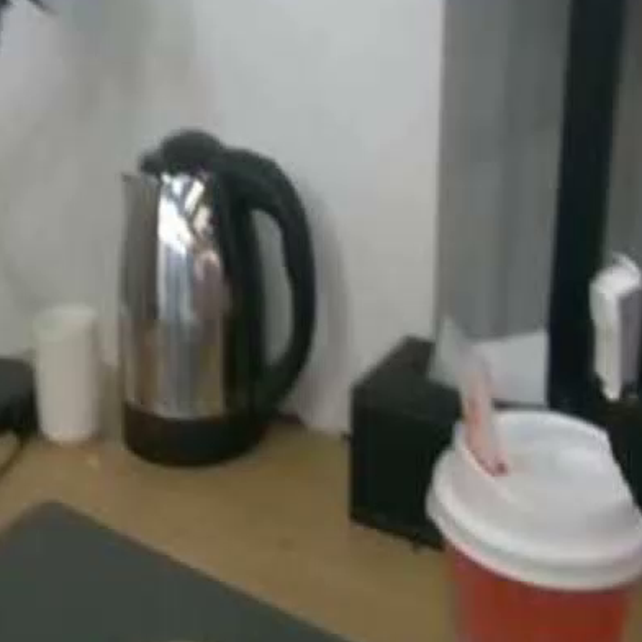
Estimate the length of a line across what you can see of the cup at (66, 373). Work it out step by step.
Physical size ≈ 6.4 cm
Opposite edges: (36, 375), (100, 372)
Apparent size = √((100 − 36)² + (375 − 372)²) = 64 px
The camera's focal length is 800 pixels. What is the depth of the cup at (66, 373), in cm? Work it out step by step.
Distance from the camera = focal length × physical size / apparent size = 800 × 6.4 / 64 = 80.0 cm
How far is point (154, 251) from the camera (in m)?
0.749
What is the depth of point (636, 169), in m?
1.136
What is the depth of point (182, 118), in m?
0.873
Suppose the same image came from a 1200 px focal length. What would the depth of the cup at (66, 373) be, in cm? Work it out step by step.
Distance from the camera = focal length × physical size / apparent size = 1200 × 6.4 / 64 = 120.0 cm
